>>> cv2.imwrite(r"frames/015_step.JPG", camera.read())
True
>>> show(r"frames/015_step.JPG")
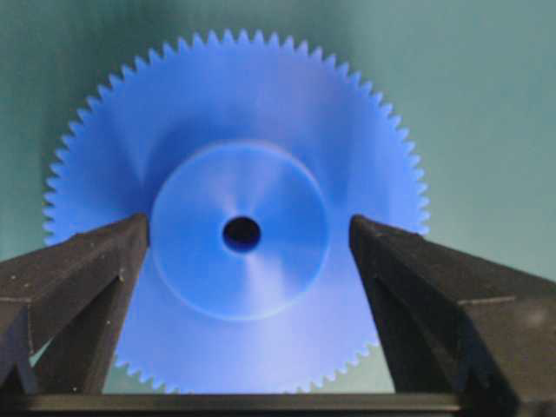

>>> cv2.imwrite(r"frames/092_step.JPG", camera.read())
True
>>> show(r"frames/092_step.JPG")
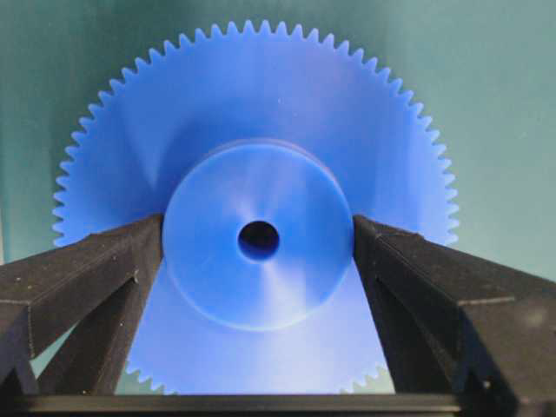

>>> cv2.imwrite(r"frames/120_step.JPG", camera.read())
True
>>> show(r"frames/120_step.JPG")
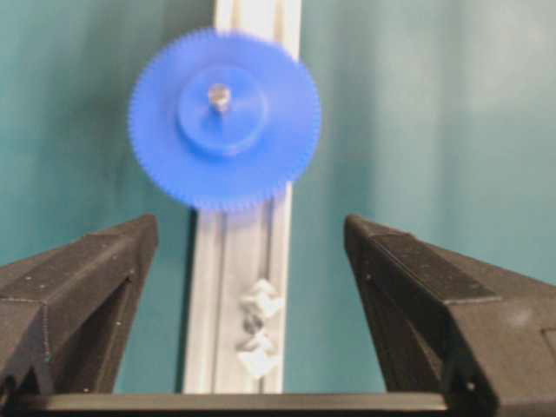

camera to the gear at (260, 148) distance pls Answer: around 34.6 cm
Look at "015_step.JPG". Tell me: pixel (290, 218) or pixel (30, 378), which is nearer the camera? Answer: pixel (30, 378)
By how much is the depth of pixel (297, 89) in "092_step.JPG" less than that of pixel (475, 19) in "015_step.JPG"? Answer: 2.9 cm
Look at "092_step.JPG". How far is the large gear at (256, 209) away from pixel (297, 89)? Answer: around 4.0 cm
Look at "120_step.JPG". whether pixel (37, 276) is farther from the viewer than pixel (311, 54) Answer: no
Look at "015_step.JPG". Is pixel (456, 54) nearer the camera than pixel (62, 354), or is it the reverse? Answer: pixel (62, 354)
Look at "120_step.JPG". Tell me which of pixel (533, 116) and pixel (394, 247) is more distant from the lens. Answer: pixel (533, 116)
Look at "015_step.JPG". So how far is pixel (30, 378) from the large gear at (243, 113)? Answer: around 10.5 cm
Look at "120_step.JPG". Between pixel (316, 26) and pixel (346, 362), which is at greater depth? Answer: pixel (316, 26)
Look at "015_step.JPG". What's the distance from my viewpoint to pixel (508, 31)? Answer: around 19.9 cm
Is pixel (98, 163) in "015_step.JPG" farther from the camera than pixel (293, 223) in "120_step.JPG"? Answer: no
